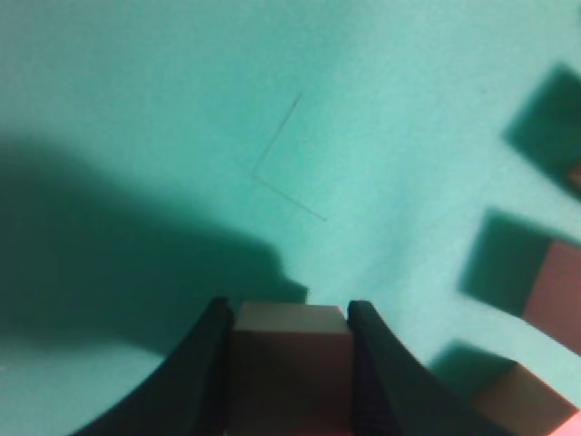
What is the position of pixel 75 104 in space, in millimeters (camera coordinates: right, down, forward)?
(-64, -29, 133)

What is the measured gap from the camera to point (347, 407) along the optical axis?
0.323 ft

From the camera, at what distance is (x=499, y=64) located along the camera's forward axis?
0.144 meters

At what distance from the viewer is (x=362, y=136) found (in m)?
0.142

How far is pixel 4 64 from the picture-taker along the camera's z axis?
0.429 feet

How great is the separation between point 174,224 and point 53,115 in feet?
0.156

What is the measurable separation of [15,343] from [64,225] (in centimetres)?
4.0

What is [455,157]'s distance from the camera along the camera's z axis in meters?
0.146

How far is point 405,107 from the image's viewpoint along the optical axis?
142 millimetres

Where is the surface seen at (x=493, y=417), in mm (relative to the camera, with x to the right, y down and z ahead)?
(65, 70, 145)

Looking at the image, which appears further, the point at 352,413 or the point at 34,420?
the point at 34,420

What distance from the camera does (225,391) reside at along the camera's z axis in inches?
3.42

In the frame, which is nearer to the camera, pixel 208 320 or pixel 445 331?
pixel 208 320

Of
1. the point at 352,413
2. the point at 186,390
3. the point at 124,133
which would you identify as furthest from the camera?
the point at 124,133

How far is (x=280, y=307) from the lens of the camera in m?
0.123

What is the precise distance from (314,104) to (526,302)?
0.099 m

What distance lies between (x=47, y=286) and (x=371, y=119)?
0.113 metres

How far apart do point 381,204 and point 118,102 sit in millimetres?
87

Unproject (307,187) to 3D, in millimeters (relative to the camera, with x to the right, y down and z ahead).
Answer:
(5, -4, 142)

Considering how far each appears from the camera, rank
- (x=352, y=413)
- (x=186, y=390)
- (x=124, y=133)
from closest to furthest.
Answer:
(x=186, y=390), (x=352, y=413), (x=124, y=133)

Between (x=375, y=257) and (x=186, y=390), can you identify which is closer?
(x=186, y=390)

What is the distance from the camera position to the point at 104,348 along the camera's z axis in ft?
0.462

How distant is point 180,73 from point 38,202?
0.187 ft
